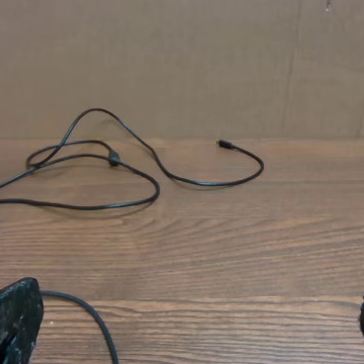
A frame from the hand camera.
- Can you measure the surface at 224,182 to the cardboard wall at 184,61, in mm? A rough figure will do. Answer in a sentence.
- Between the surface at 224,182 and the cardboard wall at 184,61, the distance is 229 mm.
- Find out if the cardboard wall at 184,61 is farther than 300 mm from the camera
Reply YES or NO.
- YES
- Which object lies further away from the lens, the surface at 165,253 or the surface at 72,74? Answer in a sentence.
- Between the surface at 165,253 and the surface at 72,74, the more distant from the lens is the surface at 72,74.
- Quick one: depth of the surface at 201,114, in mm? A rough figure will do. Answer in a sentence.
- The camera sees the surface at 201,114 at a depth of 602 mm.
- I wonder if the surface at 1,222 is further away from the camera than the surface at 51,189. Reply YES or NO.
- NO
